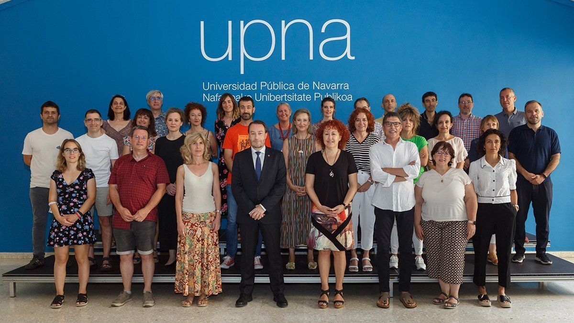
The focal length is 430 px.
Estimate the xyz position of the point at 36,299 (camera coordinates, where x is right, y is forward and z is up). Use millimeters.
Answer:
(-2532, 4309, -1390)

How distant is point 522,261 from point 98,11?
6.20 metres

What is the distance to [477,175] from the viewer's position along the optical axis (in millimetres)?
3984

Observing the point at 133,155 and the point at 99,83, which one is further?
the point at 99,83

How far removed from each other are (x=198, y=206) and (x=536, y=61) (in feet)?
16.3

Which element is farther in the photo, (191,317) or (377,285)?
(377,285)

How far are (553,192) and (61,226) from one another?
6.12m

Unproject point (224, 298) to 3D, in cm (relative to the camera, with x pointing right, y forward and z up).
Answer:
(-62, 424, -136)

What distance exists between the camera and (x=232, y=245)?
4480 mm

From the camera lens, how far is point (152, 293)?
177 inches

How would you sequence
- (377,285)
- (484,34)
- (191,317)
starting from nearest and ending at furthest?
(191,317) < (377,285) < (484,34)

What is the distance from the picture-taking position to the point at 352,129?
4.29 meters

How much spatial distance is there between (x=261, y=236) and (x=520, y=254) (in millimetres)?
2815

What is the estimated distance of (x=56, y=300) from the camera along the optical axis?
4.03m

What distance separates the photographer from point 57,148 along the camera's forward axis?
15.5 feet

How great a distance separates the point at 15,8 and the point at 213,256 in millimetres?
4779

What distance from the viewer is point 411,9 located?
586 cm

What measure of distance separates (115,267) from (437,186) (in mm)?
3352

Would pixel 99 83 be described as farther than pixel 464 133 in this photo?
Yes

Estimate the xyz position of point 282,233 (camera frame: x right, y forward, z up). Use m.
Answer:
(-0.05, 4.39, -0.74)

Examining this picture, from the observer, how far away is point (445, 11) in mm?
5844

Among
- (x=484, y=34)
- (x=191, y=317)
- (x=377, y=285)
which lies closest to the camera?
(x=191, y=317)

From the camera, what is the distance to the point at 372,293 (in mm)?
4410
